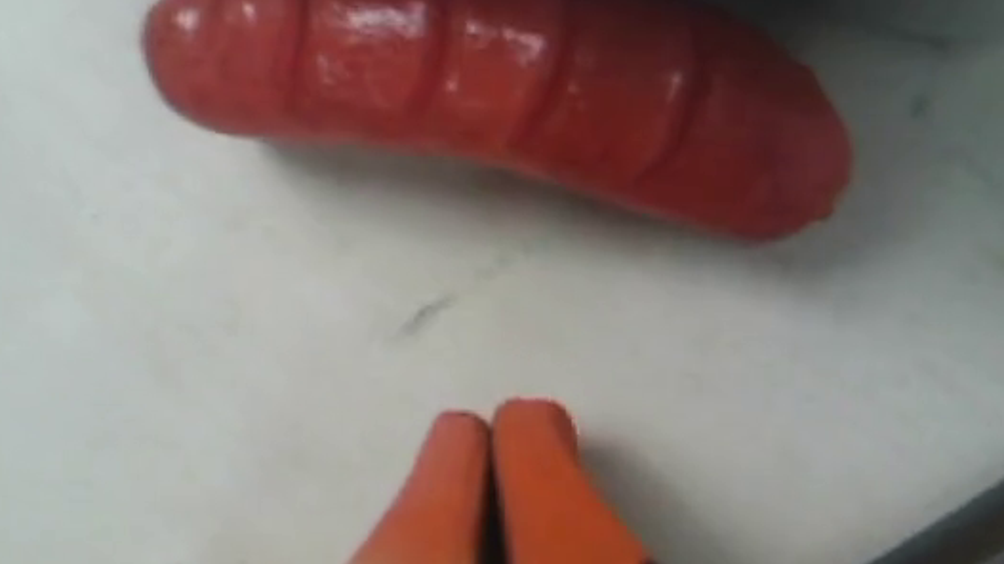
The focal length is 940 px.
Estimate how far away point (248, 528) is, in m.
0.14
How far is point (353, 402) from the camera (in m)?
0.14
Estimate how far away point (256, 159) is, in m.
0.15
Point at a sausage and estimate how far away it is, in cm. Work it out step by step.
Pixel: (606, 86)
Edge pixels: (160, 0), (849, 140)
Size in the image = √((849 − 160)² + (140 − 0)²) = 703 px
Real size ≈ 9.0 cm
Distance = focal length × real size / size in the image = 940 × 9.0 / 703 = 12.0 cm
